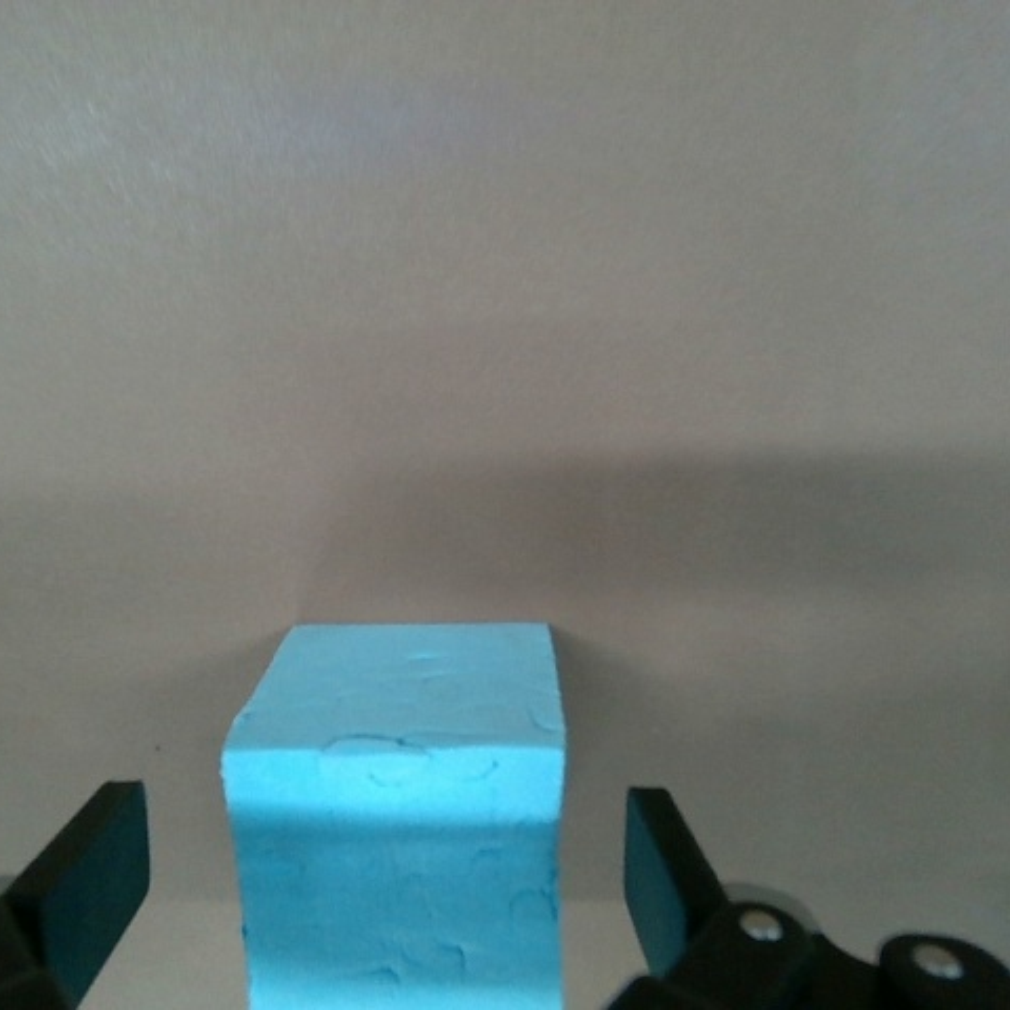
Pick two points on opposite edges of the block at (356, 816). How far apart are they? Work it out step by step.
Actual size ≈ 5.5 cm
Edge pixels: (230, 816), (558, 816)
Size in pixels = 558 - 230 = 328 px
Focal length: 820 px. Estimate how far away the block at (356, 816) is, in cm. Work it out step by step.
Depth = focal length * actual size / size in pixels = 820 * 5.5 / 328 = 13.8 cm
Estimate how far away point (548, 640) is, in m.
0.181
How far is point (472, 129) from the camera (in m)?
0.165
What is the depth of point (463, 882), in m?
0.138
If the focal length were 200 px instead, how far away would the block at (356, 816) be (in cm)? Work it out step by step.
Depth = focal length * actual size / size in pixels = 200 * 5.5 / 328 = 3.4 cm
